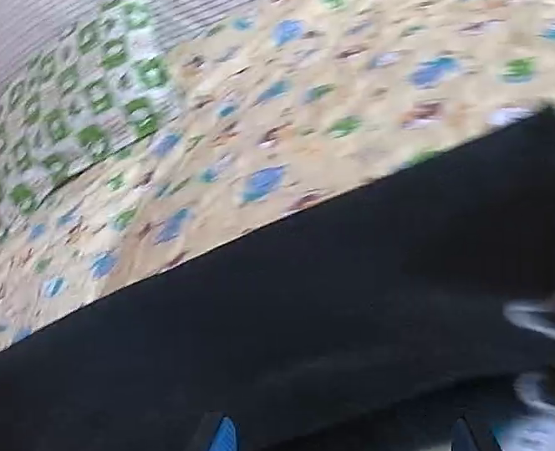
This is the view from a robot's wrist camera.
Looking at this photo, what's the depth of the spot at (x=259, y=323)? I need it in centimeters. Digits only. 18.4
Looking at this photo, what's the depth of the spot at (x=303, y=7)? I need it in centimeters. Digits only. 54.2
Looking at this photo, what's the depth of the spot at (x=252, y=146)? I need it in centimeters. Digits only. 34.9
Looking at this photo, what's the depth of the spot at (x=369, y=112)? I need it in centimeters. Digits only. 29.6
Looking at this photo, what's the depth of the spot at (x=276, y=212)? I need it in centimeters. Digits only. 26.4
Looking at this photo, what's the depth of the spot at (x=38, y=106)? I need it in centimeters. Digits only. 59.9
